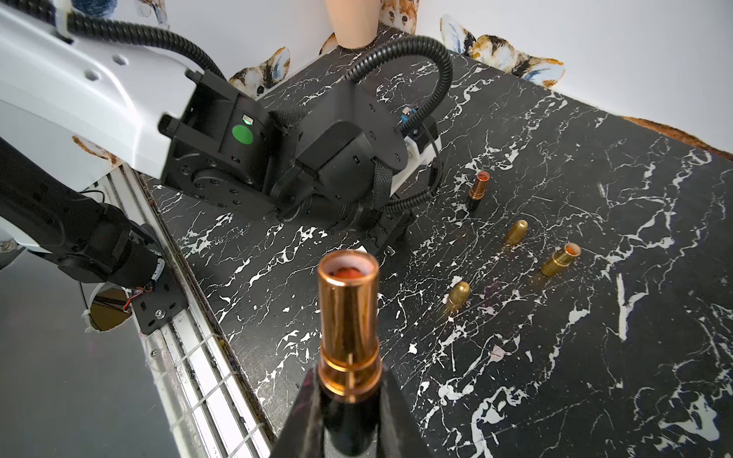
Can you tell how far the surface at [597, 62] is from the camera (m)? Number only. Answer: 0.479
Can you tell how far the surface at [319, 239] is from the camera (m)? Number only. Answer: 0.423
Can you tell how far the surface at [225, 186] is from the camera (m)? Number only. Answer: 0.170
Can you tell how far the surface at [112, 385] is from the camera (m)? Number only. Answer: 0.346
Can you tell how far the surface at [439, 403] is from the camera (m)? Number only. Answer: 0.304
